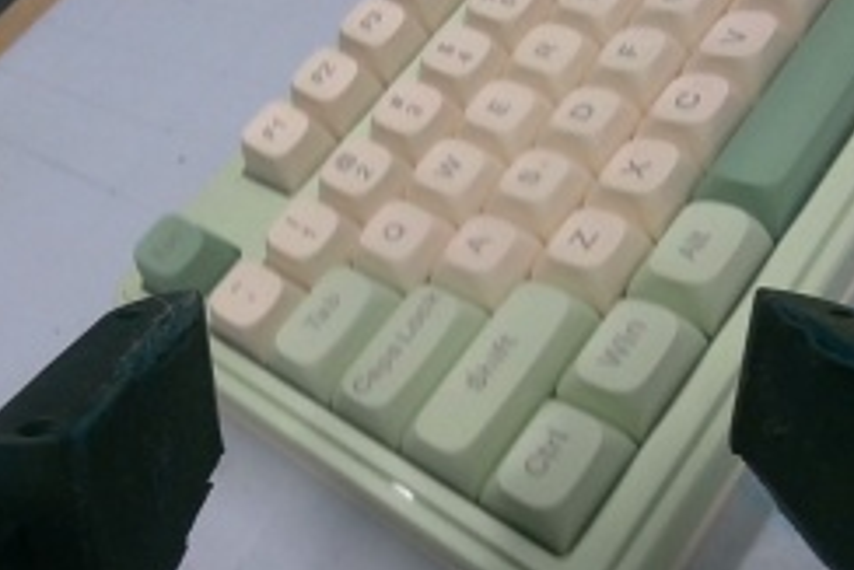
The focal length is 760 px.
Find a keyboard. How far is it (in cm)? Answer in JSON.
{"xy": [565, 152], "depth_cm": 15.7}
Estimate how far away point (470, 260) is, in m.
0.149
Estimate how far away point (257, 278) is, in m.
0.161
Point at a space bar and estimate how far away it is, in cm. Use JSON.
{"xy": [785, 145], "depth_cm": 13.9}
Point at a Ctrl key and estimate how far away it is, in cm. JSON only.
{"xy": [568, 456], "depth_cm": 12.3}
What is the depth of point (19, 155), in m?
0.300
